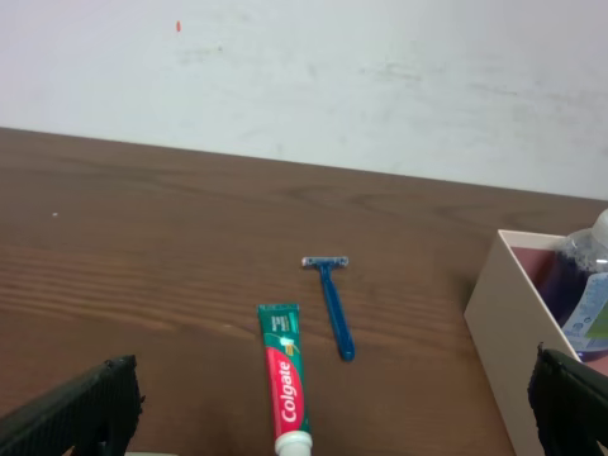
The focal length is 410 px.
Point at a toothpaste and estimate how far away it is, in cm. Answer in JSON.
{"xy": [278, 316], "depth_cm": 32.5}
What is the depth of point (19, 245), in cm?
38.1
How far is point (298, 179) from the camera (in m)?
0.570
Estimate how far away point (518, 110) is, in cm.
57.0
